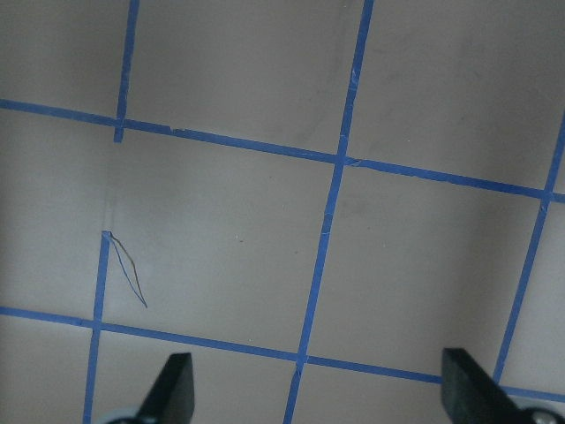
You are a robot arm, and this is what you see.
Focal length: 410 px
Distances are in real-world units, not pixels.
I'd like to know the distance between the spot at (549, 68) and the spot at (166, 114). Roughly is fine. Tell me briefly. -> Estimated: 0.42 m.
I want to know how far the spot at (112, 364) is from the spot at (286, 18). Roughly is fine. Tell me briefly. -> Roughly 0.45 m.
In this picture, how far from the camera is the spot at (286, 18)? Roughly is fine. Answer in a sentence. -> It's 0.43 m away.
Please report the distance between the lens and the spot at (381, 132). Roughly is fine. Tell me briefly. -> Estimated at 0.45 m.
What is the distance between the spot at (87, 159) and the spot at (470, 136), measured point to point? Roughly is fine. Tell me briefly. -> ~0.42 m
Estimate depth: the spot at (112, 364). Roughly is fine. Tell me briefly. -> 0.50 m or so.
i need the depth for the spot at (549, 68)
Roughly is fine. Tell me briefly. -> Maybe 0.44 m.
